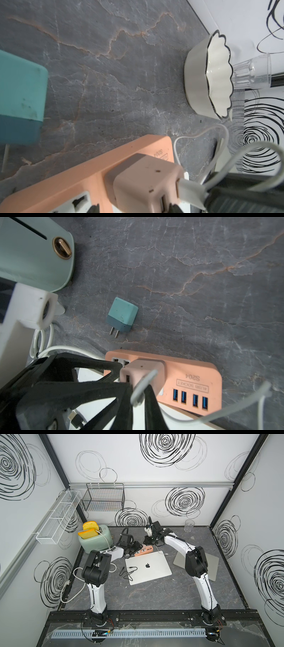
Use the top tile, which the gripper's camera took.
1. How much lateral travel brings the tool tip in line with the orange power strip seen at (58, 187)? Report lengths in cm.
It comes to 4.9 centimetres to the left.
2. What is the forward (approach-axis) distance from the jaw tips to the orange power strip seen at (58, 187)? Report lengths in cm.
0.9 centimetres in the pointing direction.
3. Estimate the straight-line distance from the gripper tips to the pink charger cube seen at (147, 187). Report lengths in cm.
approx 1.9 centimetres
